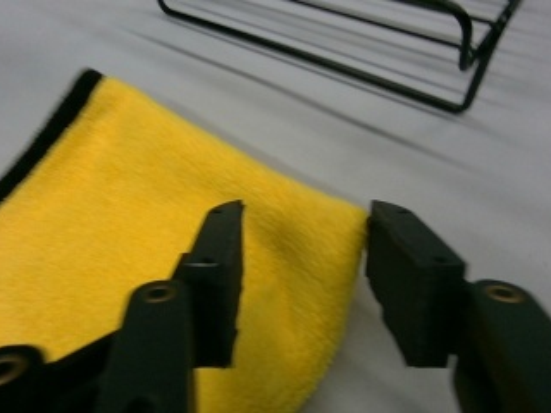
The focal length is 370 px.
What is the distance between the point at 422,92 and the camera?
0.175 m

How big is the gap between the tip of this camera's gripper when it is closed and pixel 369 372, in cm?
4.8

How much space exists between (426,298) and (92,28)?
0.884 ft

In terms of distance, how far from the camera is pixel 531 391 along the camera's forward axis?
0.154ft

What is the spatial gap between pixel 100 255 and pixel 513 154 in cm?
16.5

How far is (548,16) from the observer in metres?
0.192

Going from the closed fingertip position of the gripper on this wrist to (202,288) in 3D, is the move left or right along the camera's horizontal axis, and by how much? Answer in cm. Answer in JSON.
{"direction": "left", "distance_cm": 2.2}

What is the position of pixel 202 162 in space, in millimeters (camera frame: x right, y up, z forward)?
(-26, 15, 131)

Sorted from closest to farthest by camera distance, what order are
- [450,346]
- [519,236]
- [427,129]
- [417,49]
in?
[450,346], [519,236], [427,129], [417,49]

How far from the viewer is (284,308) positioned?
0.318 feet

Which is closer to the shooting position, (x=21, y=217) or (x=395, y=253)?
(x=395, y=253)

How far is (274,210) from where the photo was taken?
10.7cm

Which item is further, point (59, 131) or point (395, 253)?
point (59, 131)

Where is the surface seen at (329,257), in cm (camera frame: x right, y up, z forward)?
(1.4, -1.3, 9.5)

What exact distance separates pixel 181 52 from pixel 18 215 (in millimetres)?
128

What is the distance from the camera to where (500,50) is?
7.23 inches

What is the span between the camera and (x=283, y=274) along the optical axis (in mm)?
101

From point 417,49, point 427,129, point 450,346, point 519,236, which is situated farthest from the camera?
point 417,49

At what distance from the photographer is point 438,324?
0.235 feet

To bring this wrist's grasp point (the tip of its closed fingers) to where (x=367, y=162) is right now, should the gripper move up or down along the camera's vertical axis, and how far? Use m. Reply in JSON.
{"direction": "up", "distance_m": 0.027}

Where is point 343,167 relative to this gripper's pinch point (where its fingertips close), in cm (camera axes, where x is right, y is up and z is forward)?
(2.1, 2.5, 4.6)

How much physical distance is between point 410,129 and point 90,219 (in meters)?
0.138

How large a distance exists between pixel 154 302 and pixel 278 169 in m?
0.106

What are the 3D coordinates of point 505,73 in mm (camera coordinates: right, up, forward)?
(108, 63, 175)

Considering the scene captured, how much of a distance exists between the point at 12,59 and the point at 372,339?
0.895 ft

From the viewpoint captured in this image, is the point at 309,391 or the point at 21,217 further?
the point at 21,217

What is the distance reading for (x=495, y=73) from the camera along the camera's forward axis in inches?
6.94
